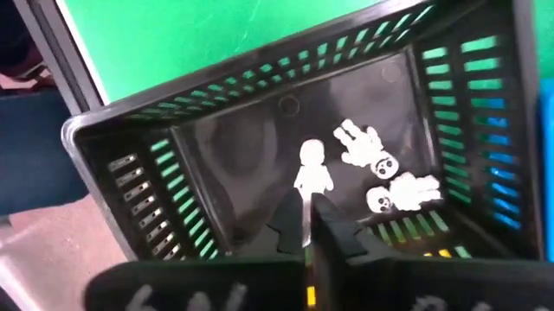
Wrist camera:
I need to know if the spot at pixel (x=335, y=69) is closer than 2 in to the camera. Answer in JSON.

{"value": false}

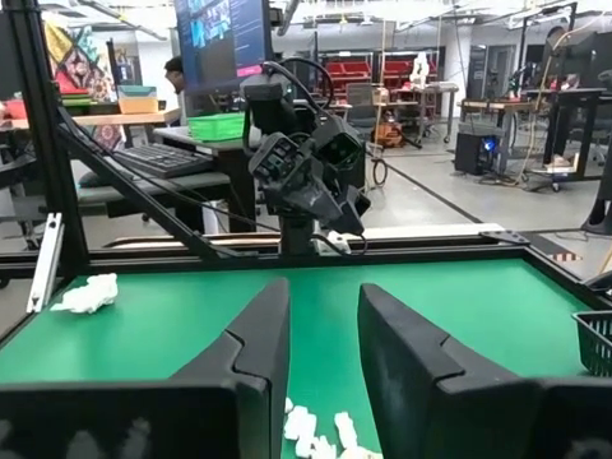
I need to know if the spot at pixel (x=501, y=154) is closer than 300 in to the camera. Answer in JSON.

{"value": true}

